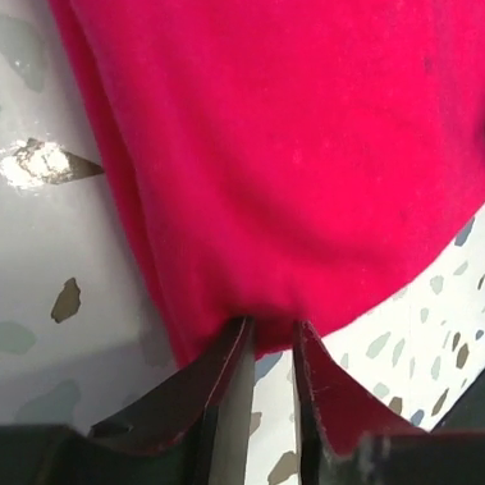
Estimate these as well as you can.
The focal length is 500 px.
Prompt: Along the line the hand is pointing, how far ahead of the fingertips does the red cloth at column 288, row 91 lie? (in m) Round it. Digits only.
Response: 0.04

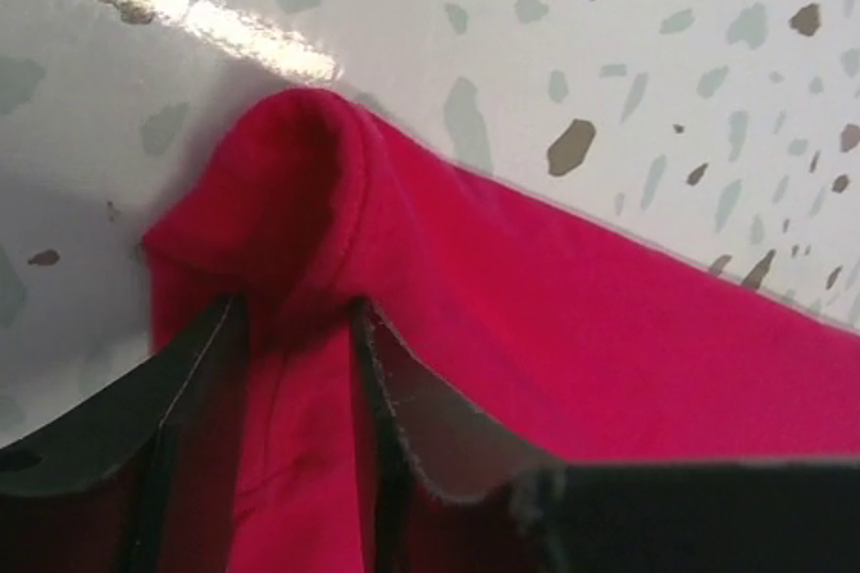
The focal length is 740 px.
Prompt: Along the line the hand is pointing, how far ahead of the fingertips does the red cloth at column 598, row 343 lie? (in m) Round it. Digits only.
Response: 0.04

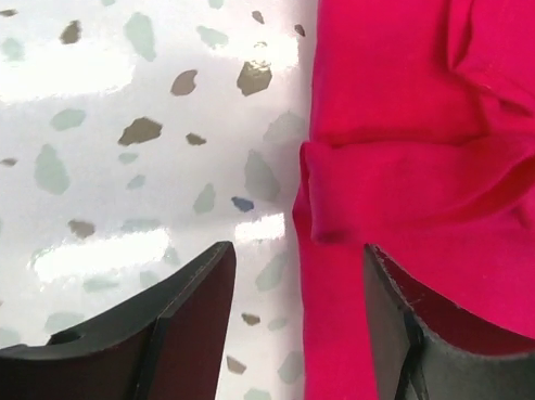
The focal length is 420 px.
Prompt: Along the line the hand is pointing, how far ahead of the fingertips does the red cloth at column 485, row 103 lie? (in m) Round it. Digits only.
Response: 0.08

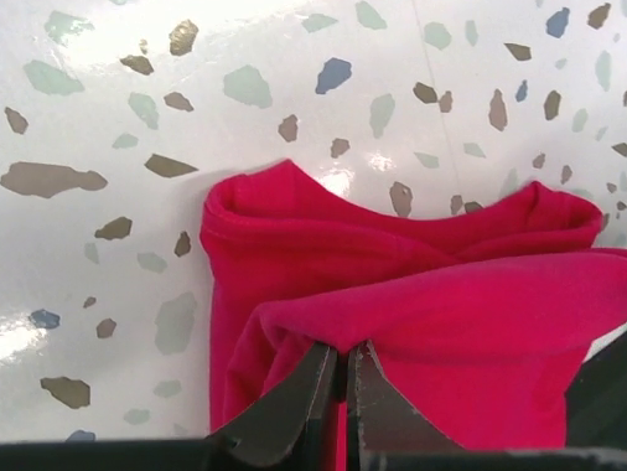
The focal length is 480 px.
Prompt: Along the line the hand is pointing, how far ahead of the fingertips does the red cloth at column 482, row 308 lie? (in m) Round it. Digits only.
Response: 0.03

